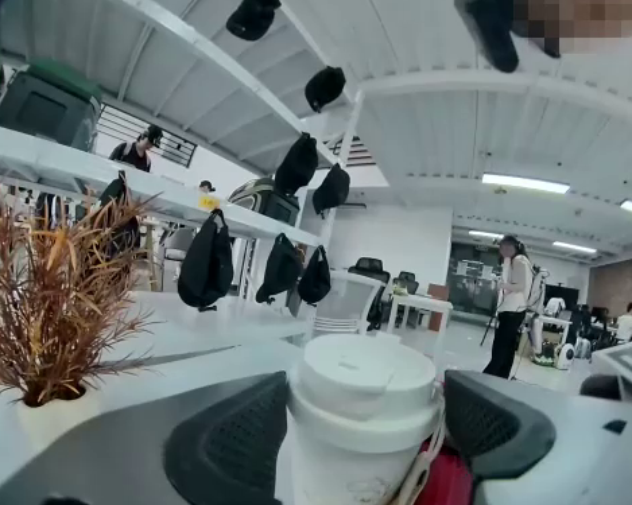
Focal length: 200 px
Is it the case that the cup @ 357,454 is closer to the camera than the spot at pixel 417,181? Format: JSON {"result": true}
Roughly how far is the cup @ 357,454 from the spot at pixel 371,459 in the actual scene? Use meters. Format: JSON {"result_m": 0.007}
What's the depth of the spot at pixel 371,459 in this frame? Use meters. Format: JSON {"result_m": 0.055}
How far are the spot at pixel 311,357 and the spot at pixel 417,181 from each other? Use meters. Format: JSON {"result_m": 3.871}
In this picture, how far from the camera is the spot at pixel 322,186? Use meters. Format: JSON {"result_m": 0.899}
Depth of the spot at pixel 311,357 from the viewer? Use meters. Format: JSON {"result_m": 0.082}
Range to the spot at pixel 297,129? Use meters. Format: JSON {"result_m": 0.782}
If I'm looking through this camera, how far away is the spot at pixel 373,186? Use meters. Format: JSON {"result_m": 3.787}
